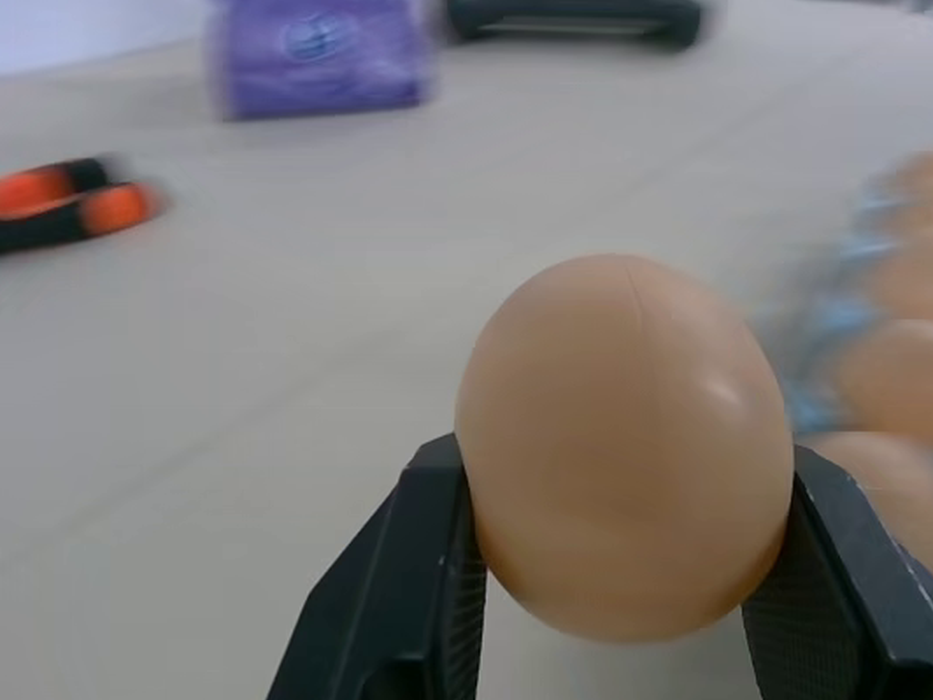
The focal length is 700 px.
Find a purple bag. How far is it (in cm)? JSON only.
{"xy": [300, 48], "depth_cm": 38.5}
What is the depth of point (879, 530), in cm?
7.0
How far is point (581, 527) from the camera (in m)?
0.07
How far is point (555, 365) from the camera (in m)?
0.07
